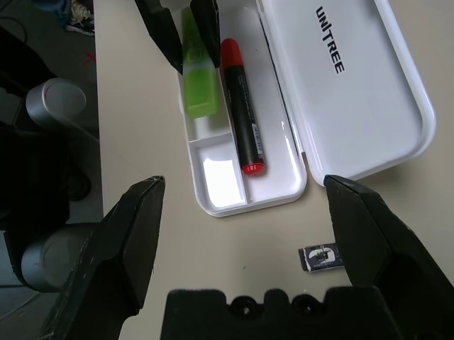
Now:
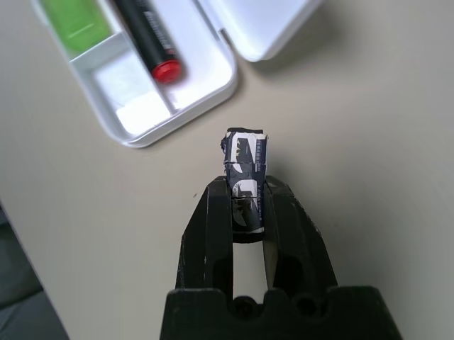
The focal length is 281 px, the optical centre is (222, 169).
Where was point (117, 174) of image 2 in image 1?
[192, 230]
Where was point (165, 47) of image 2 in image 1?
[259, 152]
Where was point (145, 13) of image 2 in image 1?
[252, 124]
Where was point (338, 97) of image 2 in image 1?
hidden
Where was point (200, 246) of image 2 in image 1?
on the gripper
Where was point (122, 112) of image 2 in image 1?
[211, 186]
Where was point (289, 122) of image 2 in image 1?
hidden
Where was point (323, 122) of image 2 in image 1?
hidden
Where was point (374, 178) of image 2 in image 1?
hidden
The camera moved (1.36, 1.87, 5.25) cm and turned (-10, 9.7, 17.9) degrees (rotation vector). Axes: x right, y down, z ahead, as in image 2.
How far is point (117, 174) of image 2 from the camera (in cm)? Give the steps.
In image 1: (192, 230)
Lens distortion: small
Corrected for the turn = (192, 230) rotated by (10, -9.7, -17.9) degrees = (158, 195)
Shift in x = 158 − 117 = 41 px
Pixels from centre = 158 − 222 = -64 px
Depth = (focal length × move right − pixels from centre × move ahead) / shift = (281 × 1.36 − (-64) × 5.25) / 41 = (382.16 − (-336)) / 41 = 718.16 / 41 = 17.5 cm
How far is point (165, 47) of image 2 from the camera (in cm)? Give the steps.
In image 1: (259, 152)
Lens distortion: small
Corrected for the turn = (259, 152) rotated by (10, -9.7, -17.9) degrees = (197, 99)
Shift in y = 99 − 47 = 52 px
Pixels from centre = 99 − 169 = -70 px
Depth = (focal length × move down − pixels from centre × move ahead) / shift = (281 × 1.87 − (-70) × 5.25) / 52 = (525.47 − (-367.5)) / 52 = 892.97 / 52 = 17.2 cm
